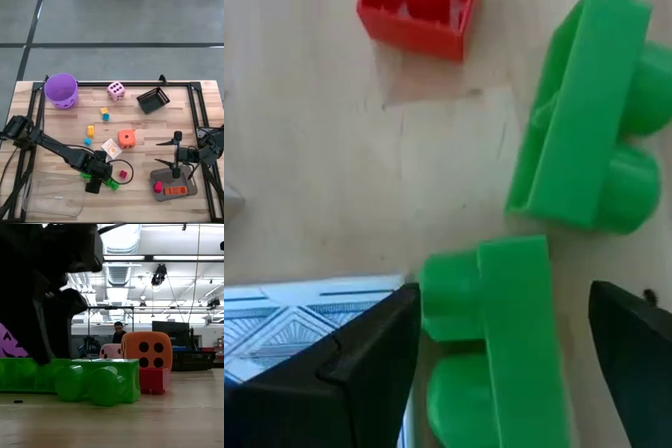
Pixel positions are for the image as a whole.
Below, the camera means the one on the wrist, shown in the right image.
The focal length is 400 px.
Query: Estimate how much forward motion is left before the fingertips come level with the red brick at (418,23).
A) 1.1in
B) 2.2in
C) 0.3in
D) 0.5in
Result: A) 1.1in
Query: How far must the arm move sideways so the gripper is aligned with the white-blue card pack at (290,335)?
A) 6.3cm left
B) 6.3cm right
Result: A) 6.3cm left
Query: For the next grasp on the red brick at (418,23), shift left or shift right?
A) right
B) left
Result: B) left
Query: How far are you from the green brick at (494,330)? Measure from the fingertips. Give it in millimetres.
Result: 11mm
